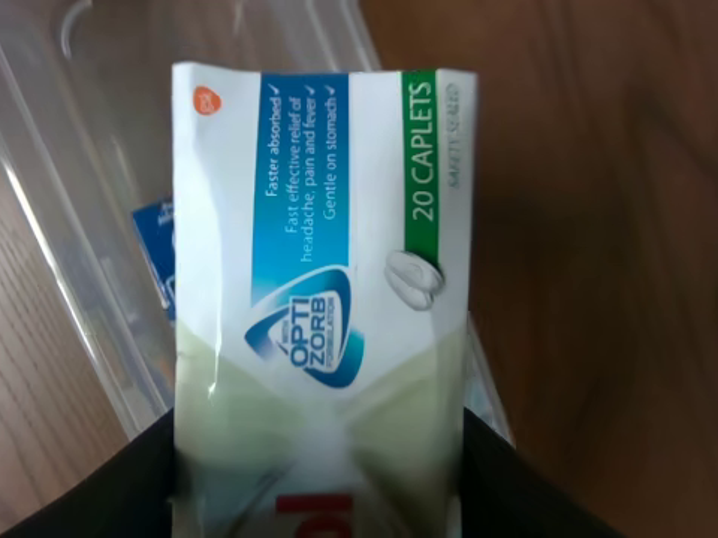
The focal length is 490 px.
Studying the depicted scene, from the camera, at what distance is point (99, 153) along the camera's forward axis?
24.2cm

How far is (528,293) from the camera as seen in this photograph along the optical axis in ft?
1.001

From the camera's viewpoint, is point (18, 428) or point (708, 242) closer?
point (18, 428)

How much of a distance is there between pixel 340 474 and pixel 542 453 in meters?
0.286

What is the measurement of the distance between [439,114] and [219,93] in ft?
0.110

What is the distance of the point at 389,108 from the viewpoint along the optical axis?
74 mm

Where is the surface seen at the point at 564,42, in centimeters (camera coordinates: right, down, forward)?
(11.9, -13.2, 29.0)

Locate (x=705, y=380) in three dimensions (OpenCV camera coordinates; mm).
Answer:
(228, 74, 339)

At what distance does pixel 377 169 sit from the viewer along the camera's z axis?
0.074 metres

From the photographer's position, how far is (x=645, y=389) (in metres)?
0.330

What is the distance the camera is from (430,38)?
0.275 meters

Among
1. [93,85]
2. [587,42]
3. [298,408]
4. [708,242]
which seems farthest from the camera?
[708,242]

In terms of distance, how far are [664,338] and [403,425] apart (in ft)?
1.046

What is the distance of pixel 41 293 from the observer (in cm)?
24.2

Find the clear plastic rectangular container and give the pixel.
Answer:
(72, 224)

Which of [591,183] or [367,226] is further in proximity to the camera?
[591,183]

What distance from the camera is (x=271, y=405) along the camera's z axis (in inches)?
2.81

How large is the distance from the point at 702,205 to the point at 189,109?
0.348m
